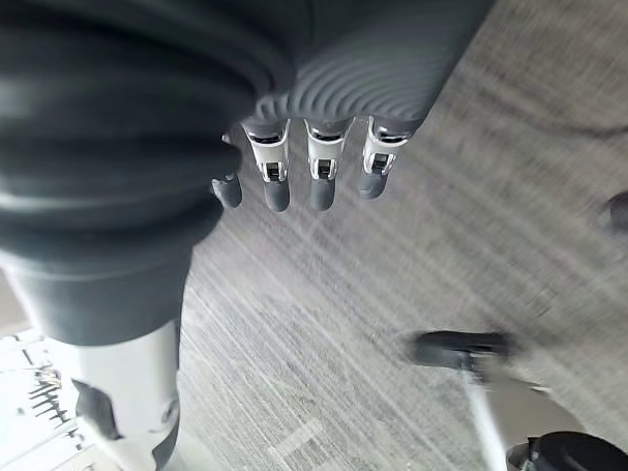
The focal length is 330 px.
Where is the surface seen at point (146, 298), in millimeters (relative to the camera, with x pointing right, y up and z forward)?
(-36, -13, 67)

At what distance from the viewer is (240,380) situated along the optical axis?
103.9 centimetres

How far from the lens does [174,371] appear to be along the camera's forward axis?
9.0 centimetres

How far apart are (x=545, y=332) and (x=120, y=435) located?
65.5 cm

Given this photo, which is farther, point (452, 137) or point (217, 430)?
point (217, 430)

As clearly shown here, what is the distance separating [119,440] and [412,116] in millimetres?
133

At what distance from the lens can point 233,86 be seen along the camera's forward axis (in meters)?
0.063

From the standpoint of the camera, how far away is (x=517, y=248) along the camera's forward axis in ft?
1.842

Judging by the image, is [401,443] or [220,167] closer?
[220,167]

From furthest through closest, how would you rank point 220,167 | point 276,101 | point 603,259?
point 603,259 → point 276,101 → point 220,167

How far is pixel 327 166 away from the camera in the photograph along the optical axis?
19.9 centimetres

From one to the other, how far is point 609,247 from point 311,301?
1.832 ft

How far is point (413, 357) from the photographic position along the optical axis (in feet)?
2.270

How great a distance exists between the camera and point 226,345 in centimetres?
105.6

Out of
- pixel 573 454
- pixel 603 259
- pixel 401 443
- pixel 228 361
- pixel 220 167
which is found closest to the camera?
pixel 220 167

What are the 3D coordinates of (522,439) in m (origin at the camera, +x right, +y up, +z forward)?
(0.206, -0.202, 0.326)

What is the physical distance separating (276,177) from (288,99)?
0.097 m

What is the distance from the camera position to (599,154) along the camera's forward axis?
0.489m

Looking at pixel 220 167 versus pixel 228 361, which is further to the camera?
pixel 228 361

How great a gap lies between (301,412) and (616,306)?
29.21 inches

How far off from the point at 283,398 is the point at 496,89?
888 millimetres

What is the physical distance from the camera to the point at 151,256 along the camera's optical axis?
0.061 metres

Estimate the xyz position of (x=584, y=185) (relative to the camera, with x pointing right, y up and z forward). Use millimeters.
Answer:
(393, 71, 504)
